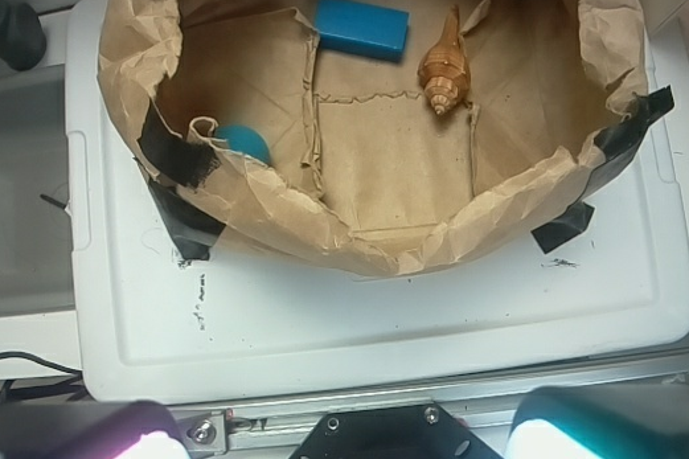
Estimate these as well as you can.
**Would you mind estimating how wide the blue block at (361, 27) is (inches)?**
1.3in

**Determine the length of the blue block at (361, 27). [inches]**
2.5in

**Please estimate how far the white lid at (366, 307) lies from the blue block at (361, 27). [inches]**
7.5in

